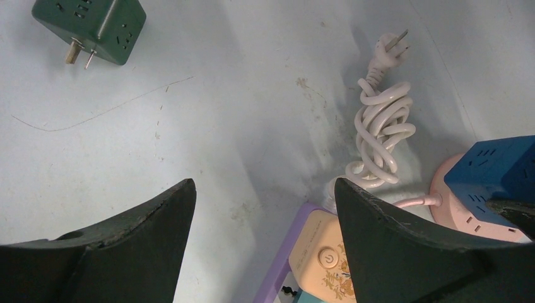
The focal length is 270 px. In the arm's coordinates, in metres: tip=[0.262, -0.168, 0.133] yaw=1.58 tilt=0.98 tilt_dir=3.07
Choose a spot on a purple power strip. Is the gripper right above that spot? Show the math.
Purple power strip: pixel (279, 269)
Where the gripper would land: (250, 181)
Gap right in the image ≈ 0.029 m
Gap up in the image ≈ -0.087 m
Image right, in the arm's axes = (cos(yaw), sin(yaw)) = (cos(1.58), sin(1.58)) = (-0.009, 1.000)
Image up, in the arm's axes = (-sin(yaw), cos(yaw)) = (-1.000, -0.009)
Move = gap right * image right + gap up * image up = 0.029 * (-0.009, 1.000) + (-0.087) * (-1.000, -0.009) = (0.087, 0.030) m
Target = tip + move = (0.262, -0.168) + (0.087, 0.030) = (0.349, -0.138) m
Length of the move = sqrt(0.087^2 + 0.030^2) = 0.092 m
Lined up (within 0.02 m)? 0.092 >= 0.02, so no
